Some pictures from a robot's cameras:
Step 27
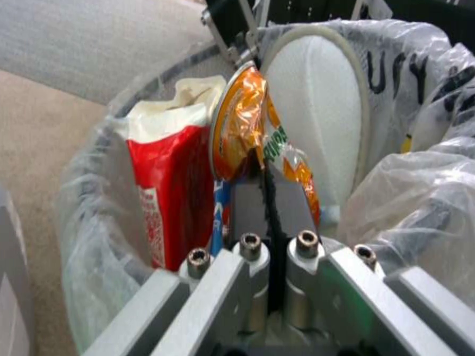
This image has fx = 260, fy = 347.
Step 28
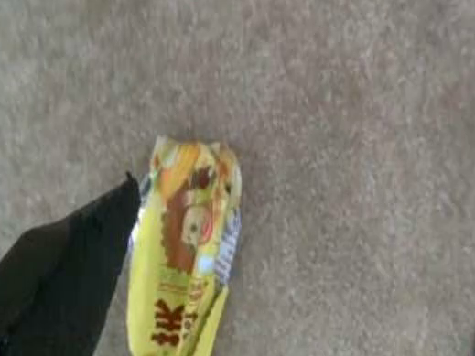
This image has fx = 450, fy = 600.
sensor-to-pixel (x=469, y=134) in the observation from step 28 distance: 222 mm
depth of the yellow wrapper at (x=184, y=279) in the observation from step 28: 197 mm
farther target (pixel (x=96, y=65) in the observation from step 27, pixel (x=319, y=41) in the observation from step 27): Pixel (x=96, y=65) in the observation from step 27
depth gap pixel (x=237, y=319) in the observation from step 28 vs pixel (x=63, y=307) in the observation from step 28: 160 mm
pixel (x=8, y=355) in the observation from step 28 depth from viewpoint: 75 mm
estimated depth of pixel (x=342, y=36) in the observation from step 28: 247 mm
